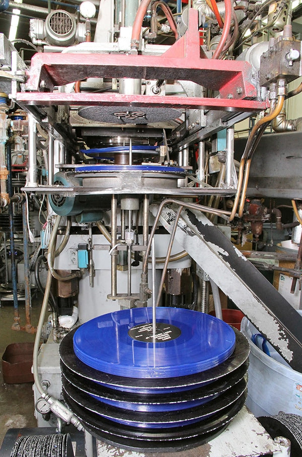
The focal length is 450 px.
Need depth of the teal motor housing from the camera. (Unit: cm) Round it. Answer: 128 cm.
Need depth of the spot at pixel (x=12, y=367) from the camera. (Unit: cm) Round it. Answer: 169 cm.
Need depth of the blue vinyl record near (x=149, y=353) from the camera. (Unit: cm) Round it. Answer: 83 cm.
